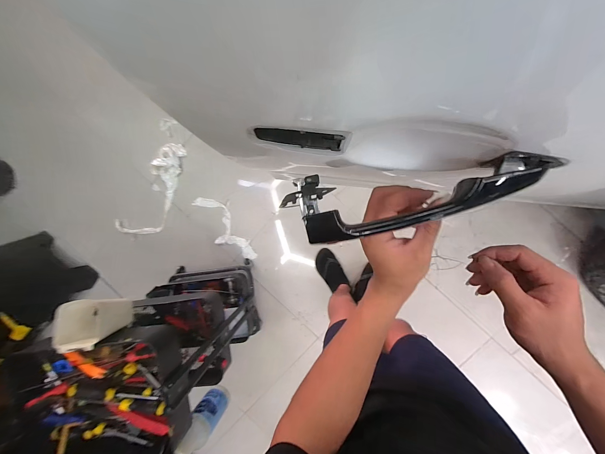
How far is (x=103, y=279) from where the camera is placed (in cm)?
146.4

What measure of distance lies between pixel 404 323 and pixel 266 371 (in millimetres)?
1003

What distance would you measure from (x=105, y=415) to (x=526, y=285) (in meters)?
1.004

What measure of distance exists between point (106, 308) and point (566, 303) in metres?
0.880

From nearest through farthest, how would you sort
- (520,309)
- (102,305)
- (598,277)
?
(520,309) → (102,305) → (598,277)

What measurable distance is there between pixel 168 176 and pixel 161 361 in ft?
3.179

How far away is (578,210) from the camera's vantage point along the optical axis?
1.088 m

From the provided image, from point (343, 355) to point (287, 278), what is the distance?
1.087 m

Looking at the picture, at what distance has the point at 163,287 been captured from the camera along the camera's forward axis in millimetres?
1223

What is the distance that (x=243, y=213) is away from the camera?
1.329 meters

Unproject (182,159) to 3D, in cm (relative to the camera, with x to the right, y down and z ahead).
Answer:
(-61.6, -34.8, 131.7)

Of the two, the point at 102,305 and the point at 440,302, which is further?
the point at 440,302

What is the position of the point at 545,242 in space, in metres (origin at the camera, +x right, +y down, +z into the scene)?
(1.136, 0.074, 1.201)

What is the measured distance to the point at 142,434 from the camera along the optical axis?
27.19 inches

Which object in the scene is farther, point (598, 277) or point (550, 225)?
point (550, 225)

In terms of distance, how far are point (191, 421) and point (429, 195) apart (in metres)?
0.837

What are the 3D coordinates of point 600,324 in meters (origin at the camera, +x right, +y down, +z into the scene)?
(1.496, 0.490, 1.290)

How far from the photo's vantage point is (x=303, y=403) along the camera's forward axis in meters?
0.331

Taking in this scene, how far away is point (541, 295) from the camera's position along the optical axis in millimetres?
260

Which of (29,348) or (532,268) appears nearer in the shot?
(532,268)

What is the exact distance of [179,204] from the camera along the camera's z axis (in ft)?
4.504

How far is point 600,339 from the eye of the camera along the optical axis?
4.363ft

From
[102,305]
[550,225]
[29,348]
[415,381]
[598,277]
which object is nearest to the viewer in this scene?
[415,381]
